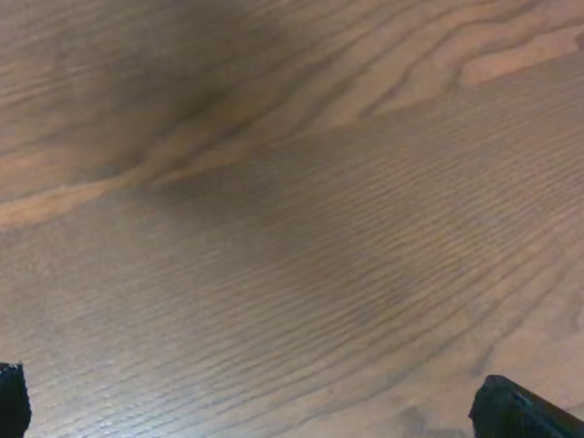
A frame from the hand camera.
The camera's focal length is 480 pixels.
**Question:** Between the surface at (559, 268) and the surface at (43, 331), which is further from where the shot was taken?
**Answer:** surface at (559, 268)

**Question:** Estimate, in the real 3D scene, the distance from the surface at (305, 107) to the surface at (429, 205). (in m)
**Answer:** 0.104

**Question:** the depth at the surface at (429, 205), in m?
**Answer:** 0.323

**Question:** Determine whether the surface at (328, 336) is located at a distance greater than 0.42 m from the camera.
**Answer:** nope

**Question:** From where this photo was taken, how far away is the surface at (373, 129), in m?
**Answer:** 0.325

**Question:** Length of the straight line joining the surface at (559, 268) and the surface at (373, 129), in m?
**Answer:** 0.156

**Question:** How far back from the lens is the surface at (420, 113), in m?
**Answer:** 0.335

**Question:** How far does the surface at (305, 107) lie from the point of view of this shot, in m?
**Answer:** 0.318

